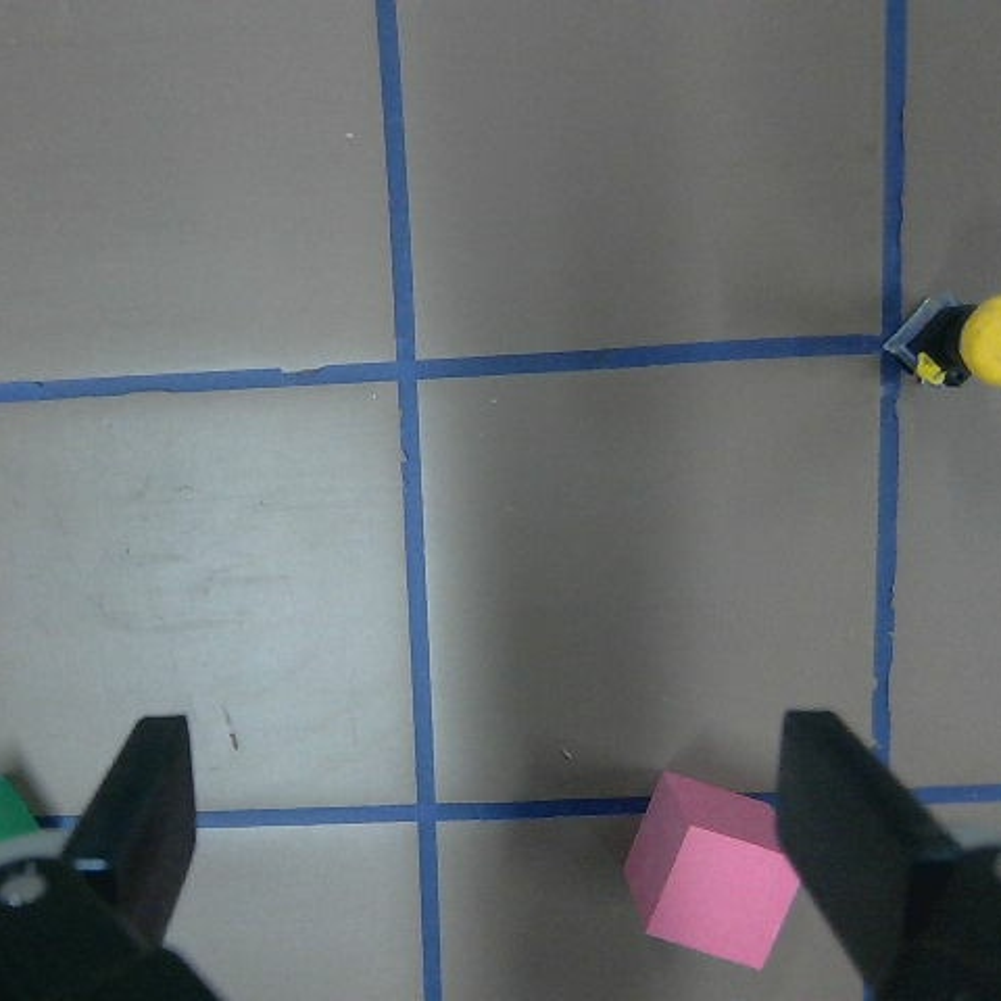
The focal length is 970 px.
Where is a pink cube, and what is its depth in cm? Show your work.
Position in the image: (714, 881)
Edges: (685, 945), (742, 795)
Size in pixels = sqrt((742 - 685)^2 + (945 - 795)^2) = 160 px
Physical size: about 7.9 cm
Distance from the camera = focal length * physical size / size in pixels = 970 * 7.9 / 160 = 47.9 cm
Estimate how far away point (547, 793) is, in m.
0.509
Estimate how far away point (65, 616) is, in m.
0.508
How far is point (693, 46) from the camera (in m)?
0.465
